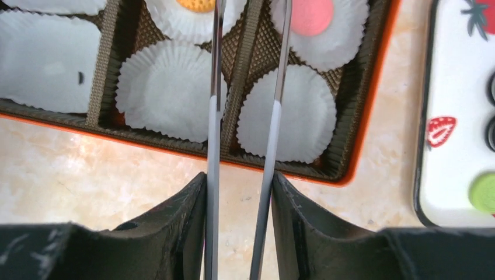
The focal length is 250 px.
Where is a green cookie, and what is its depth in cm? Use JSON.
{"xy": [481, 191], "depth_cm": 26.9}
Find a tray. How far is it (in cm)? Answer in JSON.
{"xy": [131, 32], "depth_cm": 21.2}
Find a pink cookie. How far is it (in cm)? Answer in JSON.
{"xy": [312, 11], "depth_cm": 23.0}
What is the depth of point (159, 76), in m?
0.229
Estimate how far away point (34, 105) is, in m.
0.224
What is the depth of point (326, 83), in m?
0.238
